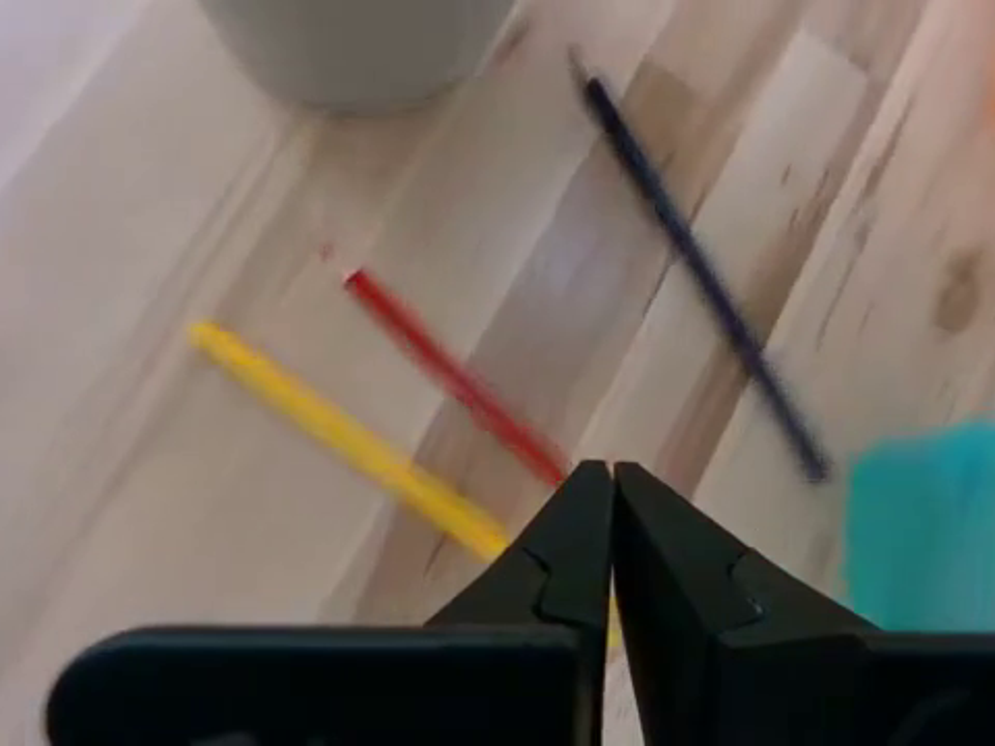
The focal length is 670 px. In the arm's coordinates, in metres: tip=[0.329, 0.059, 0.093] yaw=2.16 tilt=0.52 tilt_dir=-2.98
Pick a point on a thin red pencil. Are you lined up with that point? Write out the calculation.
Thin red pencil: pixel (529, 446)
Where the gripper would land: (515, 477)
Error right in the picture ≈ 0.004 m
Error up in the picture ≈ 0.009 m
Picture right, in the arm's axes = (cos(yaw), sin(yaw)) = (cos(2.16), sin(2.16)) = (-0.556, 0.831)
Picture up, in the arm's axes = (-sin(yaw), cos(yaw)) = (-0.831, -0.556)
Move = error right × picture right + error up × picture up = 0.004 × (-0.556, 0.831) + 0.009 × (-0.831, -0.556) = (-0.010, -0.002) m
Target = tip + move = (0.329, 0.059) + (-0.010, -0.002) = (0.319, 0.057) m
Distance to move = √((-0.010)² + (-0.002)²) = 0.010 m
Lined up (within 0.02 m)? 0.010 < 0.02, so yes
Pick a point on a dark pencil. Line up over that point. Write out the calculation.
Dark pencil: pixel (631, 156)
Where the gripper would land: (515, 477)
Error right in the picture ≈ 0.038 m
Error up in the picture ≈ 0.108 m
Picture right, in the arm's axes = (cos(yaw), sin(yaw)) = (cos(2.16), sin(2.16)) = (-0.556, 0.831)
Picture up, in the arm's axes = (-sin(yaw), cos(yaw)) = (-0.831, -0.556)
Move = error right × picture right + error up × picture up = 0.038 × (-0.556, 0.831) + 0.108 × (-0.831, -0.556) = (-0.111, -0.028) m
Target = tip + move = (0.329, 0.059) + (-0.111, -0.028) = (0.218, 0.031) m
Distance to move = √((-0.111)² + (-0.028)²) = 0.114 m
Lined up before the move (within 0.02 m)? 0.114 ≥ 0.02, so no
